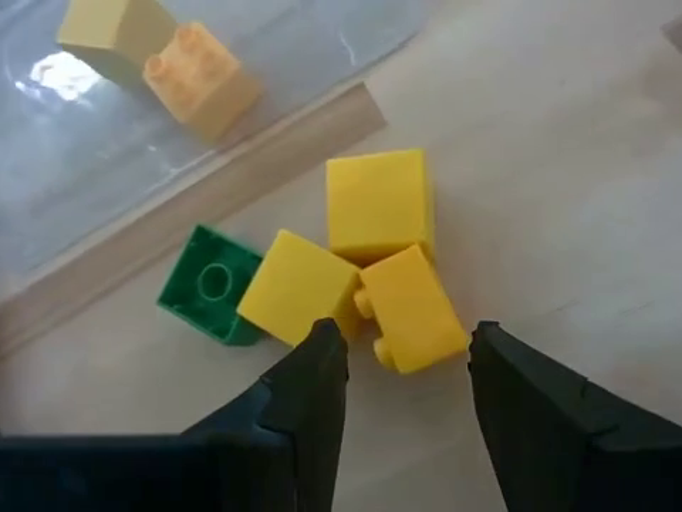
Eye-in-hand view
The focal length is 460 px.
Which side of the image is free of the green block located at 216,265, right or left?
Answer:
right
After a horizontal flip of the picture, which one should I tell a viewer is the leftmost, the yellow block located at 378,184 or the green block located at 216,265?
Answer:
the yellow block
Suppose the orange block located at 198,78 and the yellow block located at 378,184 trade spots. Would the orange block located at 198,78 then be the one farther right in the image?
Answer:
yes
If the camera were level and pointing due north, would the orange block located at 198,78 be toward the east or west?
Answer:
west
